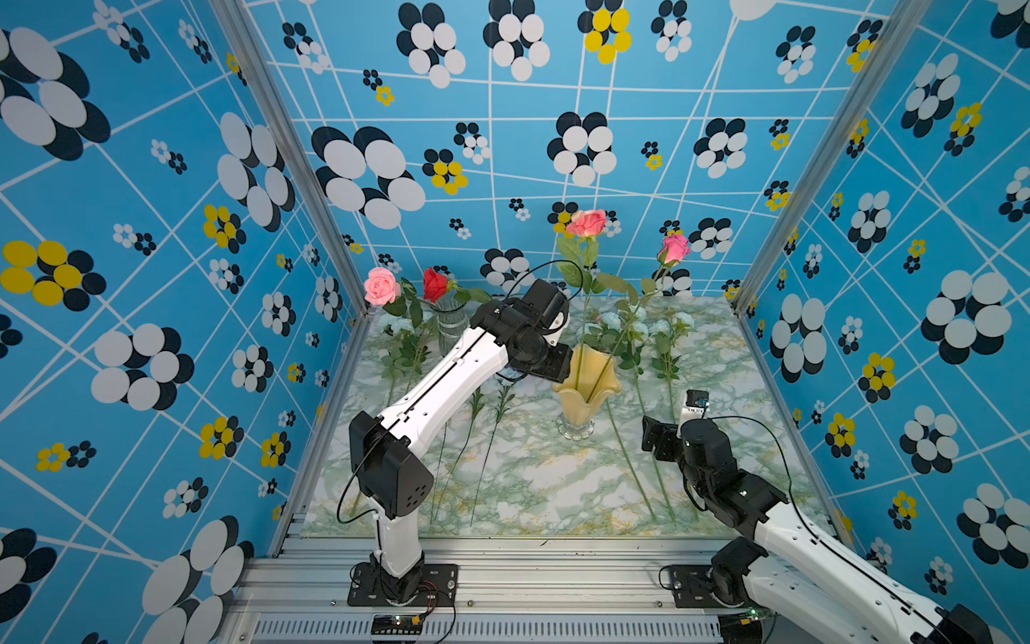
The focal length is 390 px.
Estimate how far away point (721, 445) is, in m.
0.60
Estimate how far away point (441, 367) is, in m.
0.51
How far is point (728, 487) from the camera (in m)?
0.61
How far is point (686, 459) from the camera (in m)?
0.65
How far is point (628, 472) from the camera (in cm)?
89.8
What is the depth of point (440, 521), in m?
0.83
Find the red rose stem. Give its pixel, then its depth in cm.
(437, 286), 85.2 cm
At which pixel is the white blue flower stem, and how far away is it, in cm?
(609, 404), 100.1 cm
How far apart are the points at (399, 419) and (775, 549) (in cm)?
53.2
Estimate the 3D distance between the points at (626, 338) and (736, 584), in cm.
59.9
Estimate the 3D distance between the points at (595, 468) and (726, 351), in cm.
52.7
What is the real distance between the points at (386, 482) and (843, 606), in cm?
57.2
